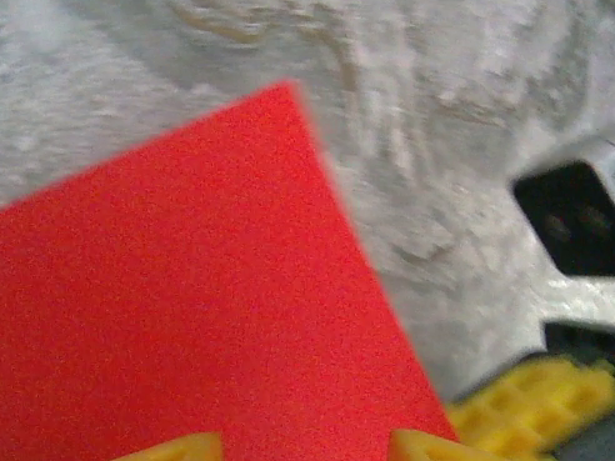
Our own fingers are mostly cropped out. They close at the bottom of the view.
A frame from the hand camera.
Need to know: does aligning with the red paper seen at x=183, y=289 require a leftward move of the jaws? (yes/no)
Yes

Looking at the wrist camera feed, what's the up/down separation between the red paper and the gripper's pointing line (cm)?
Up 2 centimetres

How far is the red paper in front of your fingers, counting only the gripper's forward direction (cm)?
3 centimetres

